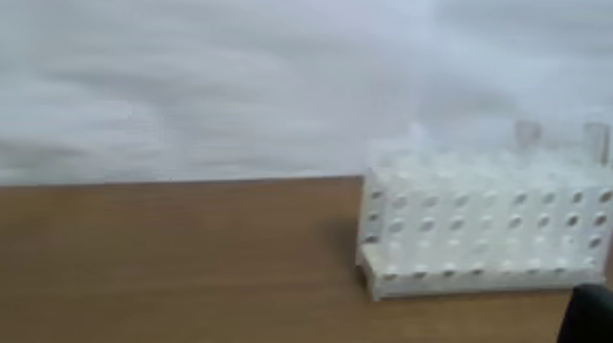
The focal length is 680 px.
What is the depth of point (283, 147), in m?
0.66
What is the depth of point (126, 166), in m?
0.65
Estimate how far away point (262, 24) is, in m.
0.62
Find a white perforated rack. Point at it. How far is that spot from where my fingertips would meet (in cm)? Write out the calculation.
Where the fingertips would meet: at (227, 327), depth ≈ 9.7 cm
White perforated rack: at (492, 220), depth ≈ 48.0 cm
Ahead = object depth - fingertip depth = 48.0 - 9.7 = 38.3 cm
Right of the fingertips ≈ 18.9 cm
Down from the fingertips ≈ 6.6 cm
Straight-line distance = √(ahead² + right² + down²) = √(38.3² + 18.9² + 6.6²) = 43.2 cm
